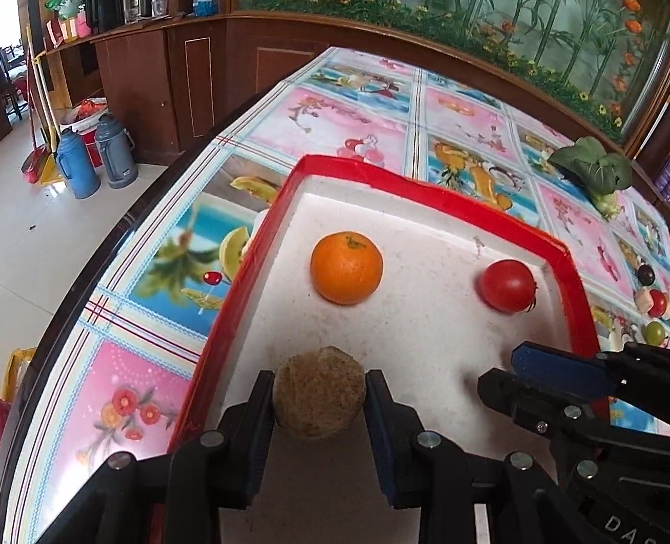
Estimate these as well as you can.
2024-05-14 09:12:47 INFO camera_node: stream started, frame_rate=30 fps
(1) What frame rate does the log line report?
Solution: The log line reports a frame rate of 30 fps.
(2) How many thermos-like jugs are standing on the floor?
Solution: Two jugs
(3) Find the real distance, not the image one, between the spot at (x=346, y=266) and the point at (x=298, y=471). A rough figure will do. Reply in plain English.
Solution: About 0.09 metres.
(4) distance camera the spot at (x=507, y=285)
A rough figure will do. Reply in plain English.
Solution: Somewhere near 0.16 metres.
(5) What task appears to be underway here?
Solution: A gripper seems to be picking up or placing a round brown object in a tray.
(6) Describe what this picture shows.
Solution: A black gripper is around a rough brown round object over a white tray with a red rim, which also holds an orange and a tomato, on a table with a colourful patterned cover.
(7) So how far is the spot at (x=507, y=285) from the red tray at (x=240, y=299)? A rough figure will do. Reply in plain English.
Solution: I'd say 0.14 metres.
